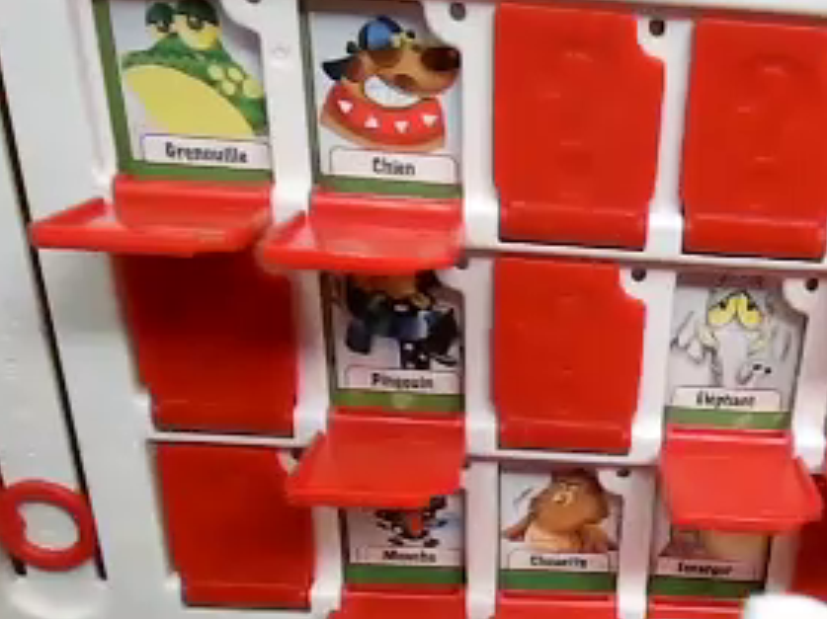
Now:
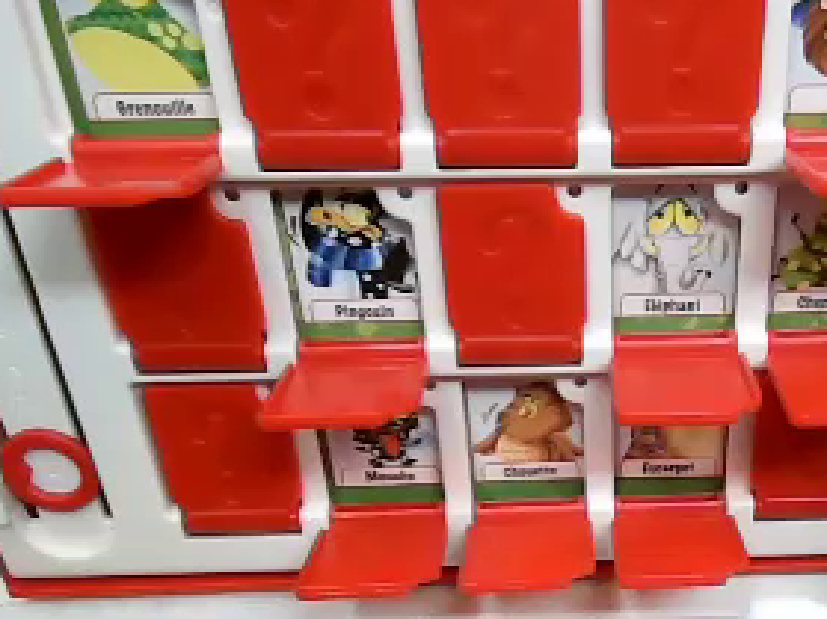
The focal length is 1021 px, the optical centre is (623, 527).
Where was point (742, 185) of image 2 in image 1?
[812, 282]
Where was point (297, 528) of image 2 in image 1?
[306, 606]
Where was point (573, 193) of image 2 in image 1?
[637, 277]
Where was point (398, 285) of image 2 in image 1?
[441, 357]
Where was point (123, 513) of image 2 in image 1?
[118, 577]
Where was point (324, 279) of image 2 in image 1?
[364, 345]
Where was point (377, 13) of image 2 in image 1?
[452, 76]
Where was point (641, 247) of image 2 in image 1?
[699, 337]
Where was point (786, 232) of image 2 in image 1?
out of view
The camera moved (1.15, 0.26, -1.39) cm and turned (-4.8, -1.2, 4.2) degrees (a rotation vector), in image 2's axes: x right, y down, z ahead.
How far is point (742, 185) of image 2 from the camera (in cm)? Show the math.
Same point in image 1: (812, 282)
Lens distortion: small
Corrected for the turn = (812, 282) rotated by (4.8, 1.2, -4.2) degrees = (817, 174)
Disparity in x = 817 − 742 = 75 px
Pixels from centre = 817 − 623 = 194 px
Depth = (focal length × move right − pixels from centre × move ahead) / disparity = (1021 × 1.15 − 194 × (-1.39)) / 75 = (1174.15 − (-269.66)) / 75 = 1443.81 / 75 = 19.3 cm
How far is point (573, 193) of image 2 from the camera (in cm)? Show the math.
Same point in image 1: (637, 277)
Lens distortion: small
Corrected for the turn = (637, 277) rotated by (4.8, 1.2, -4.2) degrees = (637, 183)
Disparity in x = 637 − 573 = 64 px
Pixels from centre = 637 − 623 = 14 px
Depth = (focal length × move right − pixels from centre × move ahead) / disparity = (1021 × 1.15 − 14 × (-1.39)) / 64 = (1174.15 − (-19.46)) / 64 = 1193.61 / 64 = 18.7 cm
